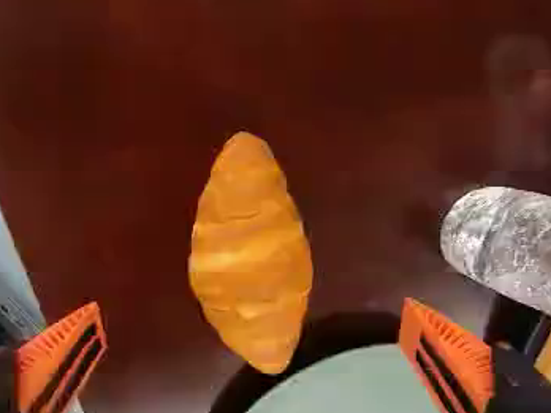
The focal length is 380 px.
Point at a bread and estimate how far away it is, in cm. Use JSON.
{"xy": [252, 268], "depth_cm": 19.4}
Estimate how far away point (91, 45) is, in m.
0.195
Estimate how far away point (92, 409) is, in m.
0.246
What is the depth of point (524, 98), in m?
0.249
